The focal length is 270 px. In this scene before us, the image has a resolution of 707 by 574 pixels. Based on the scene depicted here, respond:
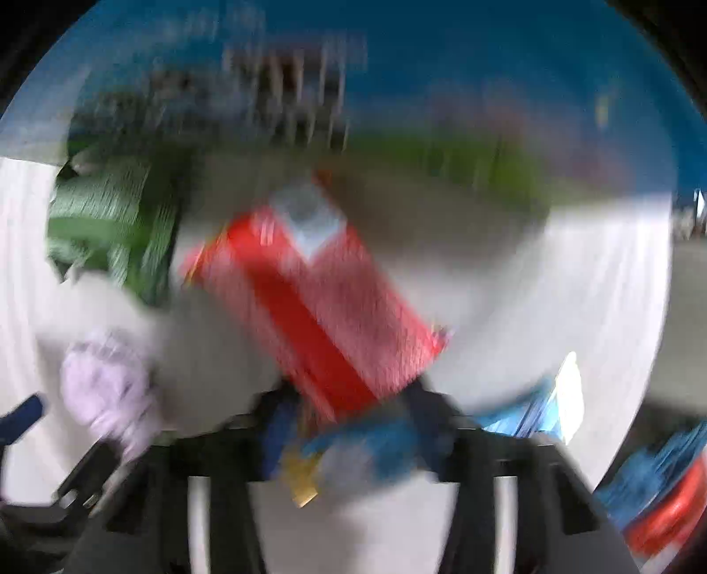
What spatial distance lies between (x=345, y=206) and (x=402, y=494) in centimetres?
16.8

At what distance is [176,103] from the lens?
66 millimetres

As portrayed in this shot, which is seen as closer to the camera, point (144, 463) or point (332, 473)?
point (144, 463)

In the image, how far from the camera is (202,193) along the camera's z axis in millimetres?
114

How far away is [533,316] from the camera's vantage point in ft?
0.406

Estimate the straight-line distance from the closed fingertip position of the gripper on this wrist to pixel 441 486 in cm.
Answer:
9.9

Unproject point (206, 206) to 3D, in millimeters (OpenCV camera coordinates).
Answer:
(-72, -46, 115)

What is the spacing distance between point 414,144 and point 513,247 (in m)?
0.072

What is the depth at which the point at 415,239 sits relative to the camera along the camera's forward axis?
0.392 ft

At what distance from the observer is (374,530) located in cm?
14.2

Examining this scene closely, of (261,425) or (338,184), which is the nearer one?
(261,425)

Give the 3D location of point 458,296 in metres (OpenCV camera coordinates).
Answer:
(0.050, -0.001, 0.122)

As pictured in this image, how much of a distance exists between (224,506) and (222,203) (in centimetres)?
12.2

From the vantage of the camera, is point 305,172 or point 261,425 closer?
point 261,425

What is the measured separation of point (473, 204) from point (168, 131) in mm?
154

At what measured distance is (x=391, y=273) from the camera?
121 mm

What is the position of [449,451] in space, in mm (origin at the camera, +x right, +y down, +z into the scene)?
(29, 45, 68)

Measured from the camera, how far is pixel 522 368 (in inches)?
5.00

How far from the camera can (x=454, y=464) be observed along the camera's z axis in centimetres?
6.6

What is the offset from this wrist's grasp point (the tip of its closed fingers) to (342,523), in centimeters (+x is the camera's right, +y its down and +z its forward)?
(-0.7, 11.6, 1.1)

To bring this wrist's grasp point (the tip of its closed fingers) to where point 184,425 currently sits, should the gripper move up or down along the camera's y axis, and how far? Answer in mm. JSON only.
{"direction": "down", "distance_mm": 40}

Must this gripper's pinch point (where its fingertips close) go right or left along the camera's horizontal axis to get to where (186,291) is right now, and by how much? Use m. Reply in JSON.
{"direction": "left", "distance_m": 0.085}

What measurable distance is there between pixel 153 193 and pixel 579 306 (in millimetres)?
251

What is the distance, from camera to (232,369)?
0.415ft

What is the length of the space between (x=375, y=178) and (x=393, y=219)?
0.069 feet
